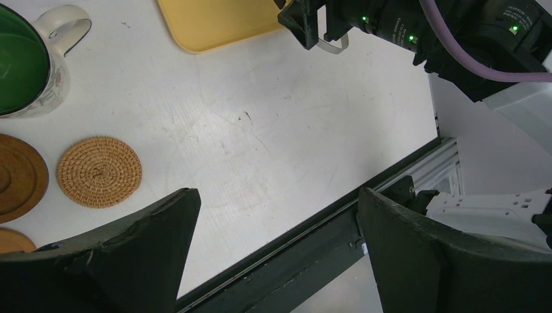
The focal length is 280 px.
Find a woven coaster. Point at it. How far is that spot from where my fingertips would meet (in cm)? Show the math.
Where the fingertips would meet: pixel (277, 194), depth ≈ 14.9 cm
Woven coaster: pixel (98, 166), depth ≈ 38.0 cm
Forward = object depth - fingertip depth = 38.0 - 14.9 = 23.1 cm
Right of the fingertips ≈ -24.5 cm
Down from the fingertips ≈ -0.9 cm
Distance = √(forward² + right² + down²) = √(23.1² + (-24.5)² + (-0.9)²) = 33.7 cm
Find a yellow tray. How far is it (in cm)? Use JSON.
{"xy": [209, 24], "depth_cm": 43.2}
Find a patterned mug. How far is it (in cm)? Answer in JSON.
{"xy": [21, 75], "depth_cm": 33.0}
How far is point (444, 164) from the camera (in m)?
0.780
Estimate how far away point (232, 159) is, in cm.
47.7
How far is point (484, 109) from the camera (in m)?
0.691
